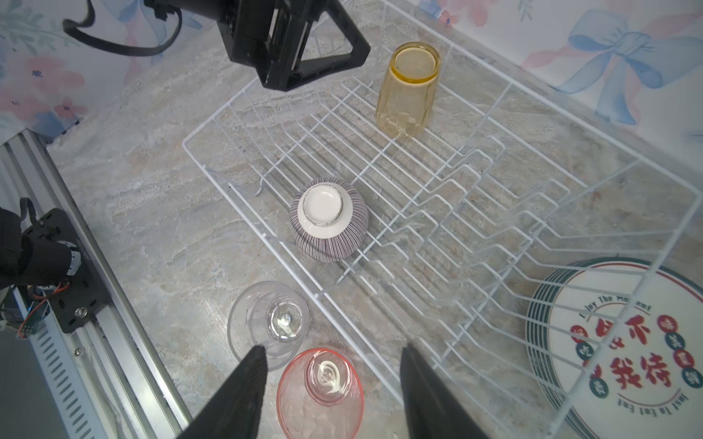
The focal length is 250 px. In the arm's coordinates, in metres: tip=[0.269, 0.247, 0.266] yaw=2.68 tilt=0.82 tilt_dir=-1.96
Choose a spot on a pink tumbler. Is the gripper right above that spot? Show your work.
Pink tumbler: at (321, 391)
Where the gripper would land: (342, 333)
Offset right in the image ~ -0.031 m
Offset up in the image ~ -0.071 m
Image right, in the arm's axes = (cos(yaw), sin(yaw)) = (cos(2.68), sin(2.68)) = (-0.895, 0.445)
Image up, in the arm's axes = (-sin(yaw), cos(yaw)) = (-0.445, -0.895)
Move = offset right * image right + offset up * image up = -0.031 * (-0.895, 0.445) + (-0.071) * (-0.445, -0.895) = (0.059, 0.050) m
Goal = tip + move = (0.269, 0.247) + (0.059, 0.050) = (0.328, 0.297) m
Distance to move = sqrt(0.059**2 + 0.050**2) = 0.077 m
Lined up (within 0.02 m)? 0.077 >= 0.02, so no
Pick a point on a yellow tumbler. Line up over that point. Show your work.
Yellow tumbler: at (408, 91)
Where the gripper would land: (342, 333)
Offset right in the image ~ 0.088 m
Offset up in the image ~ 0.261 m
Image right, in the arm's axes = (cos(yaw), sin(yaw)) = (cos(2.68), sin(2.68)) = (-0.895, 0.445)
Image up, in the arm's axes = (-sin(yaw), cos(yaw)) = (-0.445, -0.895)
Move = offset right * image right + offset up * image up = 0.088 * (-0.895, 0.445) + 0.261 * (-0.445, -0.895) = (-0.195, -0.194) m
Goal = tip + move = (0.269, 0.247) + (-0.195, -0.194) = (0.074, 0.053) m
Distance to move = sqrt((-0.195)**2 + (-0.194)**2) = 0.275 m
Lined up before moving (within 0.02 m)? 0.275 >= 0.02, so no
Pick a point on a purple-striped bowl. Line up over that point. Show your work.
Purple-striped bowl: at (328, 221)
Where the gripper would land: (342, 333)
Offset right in the image ~ -0.015 m
Offset up in the image ~ 0.112 m
Image right, in the arm's axes = (cos(yaw), sin(yaw)) = (cos(2.68), sin(2.68)) = (-0.895, 0.445)
Image up, in the arm's axes = (-sin(yaw), cos(yaw)) = (-0.445, -0.895)
Move = offset right * image right + offset up * image up = -0.015 * (-0.895, 0.445) + 0.112 * (-0.445, -0.895) = (-0.036, -0.107) m
Goal = tip + move = (0.269, 0.247) + (-0.036, -0.107) = (0.233, 0.140) m
Distance to move = sqrt((-0.036)**2 + (-0.107)**2) = 0.113 m
Lined up before moving (within 0.02 m)? 0.113 >= 0.02, so no
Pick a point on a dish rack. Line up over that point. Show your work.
Dish rack: at (456, 182)
Where the gripper would land: (342, 333)
Offset right in the image ~ 0.173 m
Offset up in the image ~ 0.191 m
Image right, in the arm's axes = (cos(yaw), sin(yaw)) = (cos(2.68), sin(2.68)) = (-0.895, 0.445)
Image up, in the arm's axes = (-sin(yaw), cos(yaw)) = (-0.445, -0.895)
Move = offset right * image right + offset up * image up = 0.173 * (-0.895, 0.445) + 0.191 * (-0.445, -0.895) = (-0.240, -0.094) m
Goal = tip + move = (0.269, 0.247) + (-0.240, -0.094) = (0.029, 0.153) m
Distance to move = sqrt((-0.240)**2 + (-0.094)**2) = 0.258 m
Lined up before moving (within 0.02 m)? 0.258 >= 0.02, so no
